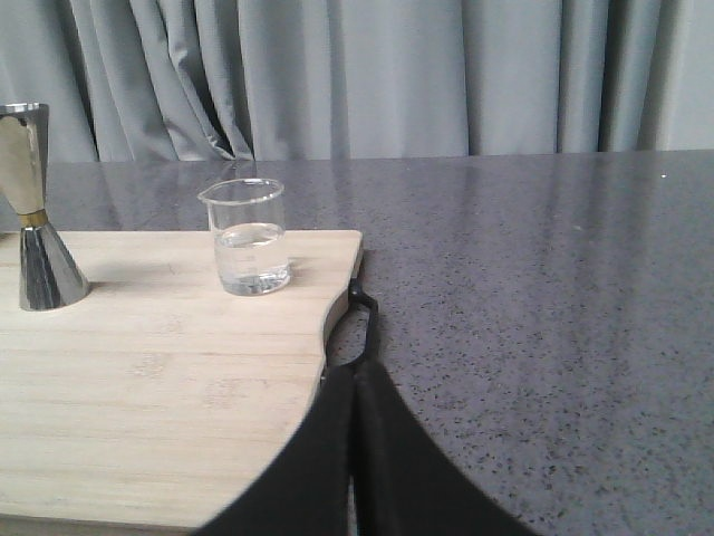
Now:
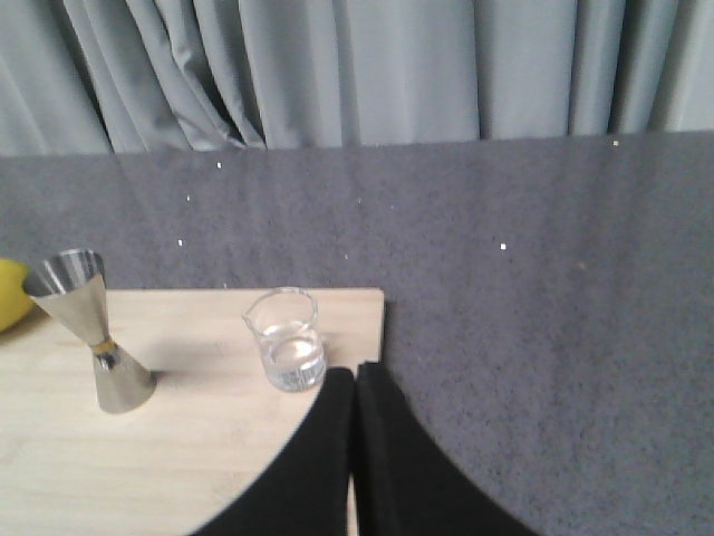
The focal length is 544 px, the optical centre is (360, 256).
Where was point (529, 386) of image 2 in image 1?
[522, 308]
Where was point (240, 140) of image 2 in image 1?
[228, 150]
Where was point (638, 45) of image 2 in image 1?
[623, 63]
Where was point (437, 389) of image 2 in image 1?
[417, 309]
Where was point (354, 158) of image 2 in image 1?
[342, 165]
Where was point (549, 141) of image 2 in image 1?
[539, 156]
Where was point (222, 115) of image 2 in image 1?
[212, 121]
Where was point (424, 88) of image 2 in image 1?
[414, 100]
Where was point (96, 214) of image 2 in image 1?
[67, 195]
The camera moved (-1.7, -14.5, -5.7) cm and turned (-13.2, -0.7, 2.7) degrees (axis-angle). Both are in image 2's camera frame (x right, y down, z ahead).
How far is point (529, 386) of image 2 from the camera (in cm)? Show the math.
In image 1: (522, 308)
Lens distortion: small
With the camera's turn undone = (522, 308) rotated by (13.2, 0.7, -2.7) degrees = (530, 174)
Parallax in y = 174 − 386 = -212 px
Pixels from centre = 174 − 256 = -82 px
Depth = (focal length × move down − pixels from centre × move ahead) ÷ parallax = (544 × (-14.5) − (-82) × (-5.7)) ÷ (-212) = (-7888 − 467.4) ÷ (-212) = -8355.4 ÷ (-212) = 39.4 cm
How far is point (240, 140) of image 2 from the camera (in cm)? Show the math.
In image 1: (228, 150)
Lens distortion: small
With the camera's turn undone = (228, 150) rotated by (13.2, 0.7, -2.7) degrees = (217, 19)
Parallax in y = 19 − 140 = -121 px
Pixels from centre = 19 − 256 = -237 px
Depth = (focal length × move down − pixels from centre × move ahead) ÷ parallax = (544 × (-14.5) − (-237) × (-5.7)) ÷ (-121) = (-7888 − 1350.9) ÷ (-121) = -9238.9 ÷ (-121) = 76.4 cm
